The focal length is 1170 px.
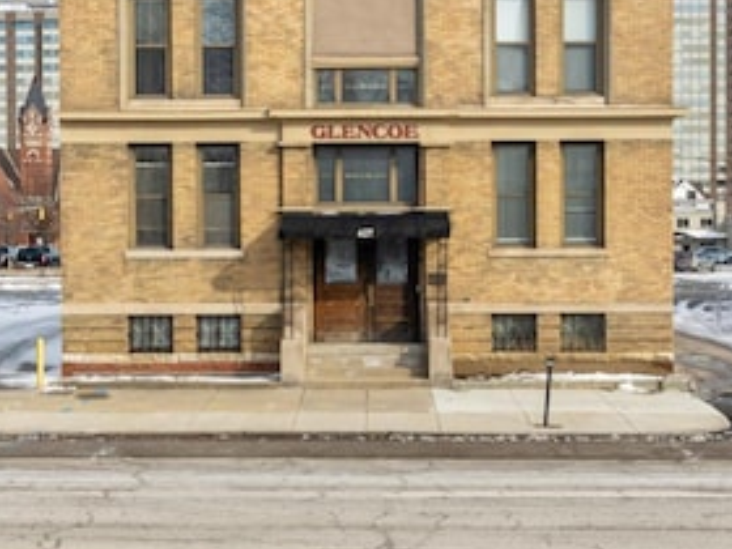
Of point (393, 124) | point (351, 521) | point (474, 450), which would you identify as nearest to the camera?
point (351, 521)

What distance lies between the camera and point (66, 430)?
18925 millimetres

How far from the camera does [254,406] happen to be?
20650 mm

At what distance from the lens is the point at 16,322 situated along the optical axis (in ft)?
122

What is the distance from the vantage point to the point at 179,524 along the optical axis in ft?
41.1

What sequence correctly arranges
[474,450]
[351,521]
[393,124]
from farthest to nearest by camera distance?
[393,124], [474,450], [351,521]

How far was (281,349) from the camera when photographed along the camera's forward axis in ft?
76.7

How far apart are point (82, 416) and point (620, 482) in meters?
9.35

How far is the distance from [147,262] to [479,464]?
31.5ft

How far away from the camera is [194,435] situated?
1871cm

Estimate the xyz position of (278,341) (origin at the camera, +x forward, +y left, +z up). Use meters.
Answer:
(23.58, 1.76, -1.31)

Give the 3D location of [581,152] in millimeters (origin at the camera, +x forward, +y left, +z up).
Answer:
(23395, -4339, 2457)

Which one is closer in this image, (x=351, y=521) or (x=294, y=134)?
(x=351, y=521)

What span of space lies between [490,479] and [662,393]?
8338 mm

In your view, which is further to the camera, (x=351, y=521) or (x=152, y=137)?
(x=152, y=137)

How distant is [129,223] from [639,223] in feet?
33.4

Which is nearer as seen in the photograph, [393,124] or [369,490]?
[369,490]

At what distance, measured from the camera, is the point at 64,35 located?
2276 cm

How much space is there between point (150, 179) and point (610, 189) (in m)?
9.25

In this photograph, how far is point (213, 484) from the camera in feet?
48.5

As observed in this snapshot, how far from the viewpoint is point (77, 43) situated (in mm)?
23097

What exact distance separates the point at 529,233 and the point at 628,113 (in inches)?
122

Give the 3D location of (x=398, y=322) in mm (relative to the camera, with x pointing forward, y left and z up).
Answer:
(23743, -658, -955)
